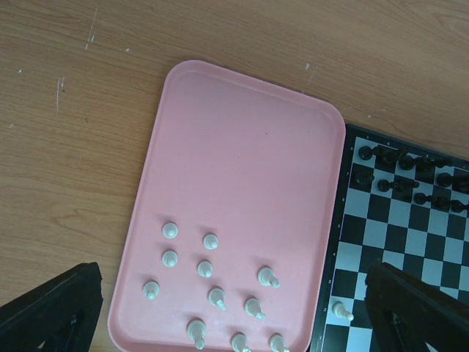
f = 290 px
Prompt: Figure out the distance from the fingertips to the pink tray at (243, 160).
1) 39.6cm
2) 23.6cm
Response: 2

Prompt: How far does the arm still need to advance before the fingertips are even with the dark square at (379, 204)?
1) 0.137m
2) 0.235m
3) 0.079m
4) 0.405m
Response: 2

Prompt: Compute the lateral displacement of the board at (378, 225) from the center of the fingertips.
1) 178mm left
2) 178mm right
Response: 2

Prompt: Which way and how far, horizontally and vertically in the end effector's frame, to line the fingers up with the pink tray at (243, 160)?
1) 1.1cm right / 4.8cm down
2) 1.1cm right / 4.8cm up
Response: 1

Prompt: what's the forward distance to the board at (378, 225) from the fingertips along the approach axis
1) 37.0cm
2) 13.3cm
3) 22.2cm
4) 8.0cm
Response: 3

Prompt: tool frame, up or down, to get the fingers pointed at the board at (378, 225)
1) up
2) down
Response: 2

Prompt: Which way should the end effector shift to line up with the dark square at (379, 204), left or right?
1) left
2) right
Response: 2

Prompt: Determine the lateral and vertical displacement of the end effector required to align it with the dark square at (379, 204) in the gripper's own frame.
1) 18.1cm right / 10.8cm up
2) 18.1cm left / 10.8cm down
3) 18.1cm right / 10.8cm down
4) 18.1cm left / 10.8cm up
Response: 3

